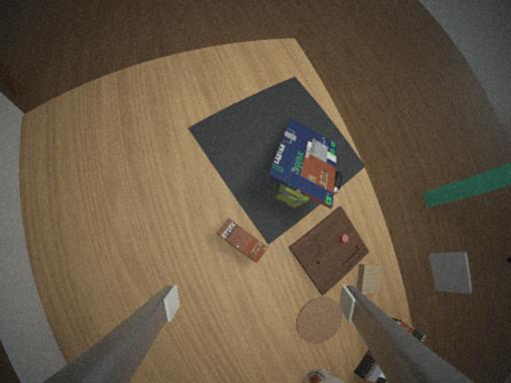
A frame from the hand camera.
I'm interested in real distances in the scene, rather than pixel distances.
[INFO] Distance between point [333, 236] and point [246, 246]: 18.3 cm
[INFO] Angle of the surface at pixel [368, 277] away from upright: 88°
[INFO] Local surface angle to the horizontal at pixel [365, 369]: 89°
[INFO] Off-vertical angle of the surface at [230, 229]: 90°
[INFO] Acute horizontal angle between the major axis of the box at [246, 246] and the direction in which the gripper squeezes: 36°
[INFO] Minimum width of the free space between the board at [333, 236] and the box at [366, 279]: 0.8 cm
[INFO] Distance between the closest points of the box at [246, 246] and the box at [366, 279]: 21.6 cm
